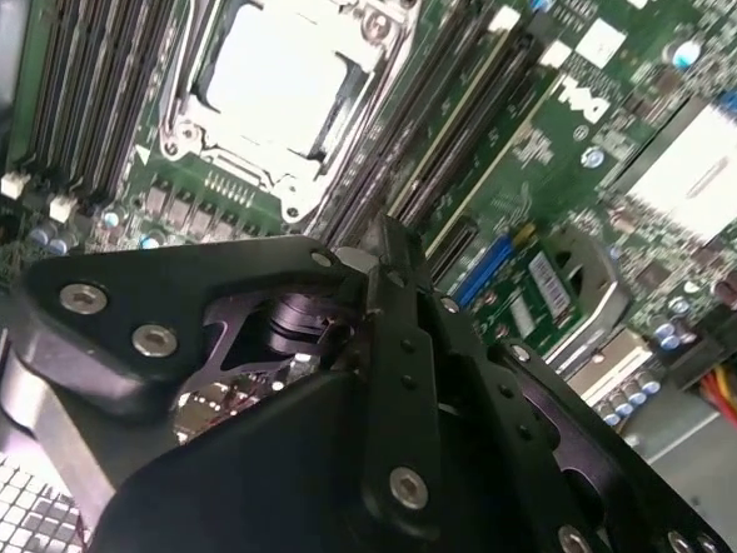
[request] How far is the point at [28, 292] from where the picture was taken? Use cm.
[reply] Roughly 6.8 cm from the viewpoint.
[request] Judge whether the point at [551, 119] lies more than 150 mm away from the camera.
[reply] Yes.
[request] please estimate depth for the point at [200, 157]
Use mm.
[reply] Its depth is about 198 mm.
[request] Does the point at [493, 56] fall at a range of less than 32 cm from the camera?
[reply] Yes.
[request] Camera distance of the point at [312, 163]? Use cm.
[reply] Its depth is about 19.8 cm.
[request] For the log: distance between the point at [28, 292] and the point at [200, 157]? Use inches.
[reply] 5.6 in or so.
